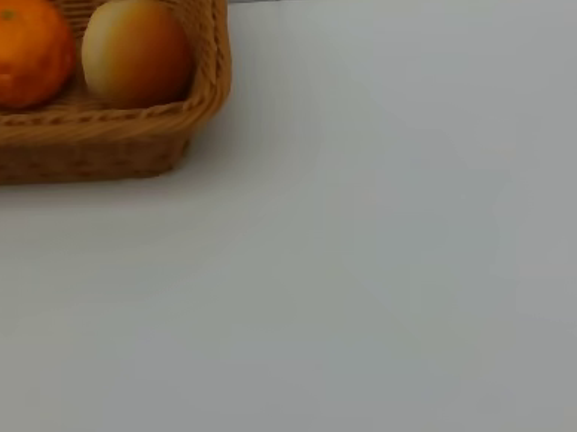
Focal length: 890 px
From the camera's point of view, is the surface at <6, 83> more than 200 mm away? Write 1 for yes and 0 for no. 1
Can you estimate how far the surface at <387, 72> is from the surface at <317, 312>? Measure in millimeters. Approximately 213 mm
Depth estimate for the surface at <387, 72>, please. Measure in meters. Approximately 0.617 m
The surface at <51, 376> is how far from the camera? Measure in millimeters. Approximately 446 mm
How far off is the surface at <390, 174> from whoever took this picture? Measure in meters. Approximately 0.546 m
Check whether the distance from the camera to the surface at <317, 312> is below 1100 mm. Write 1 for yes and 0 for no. 1
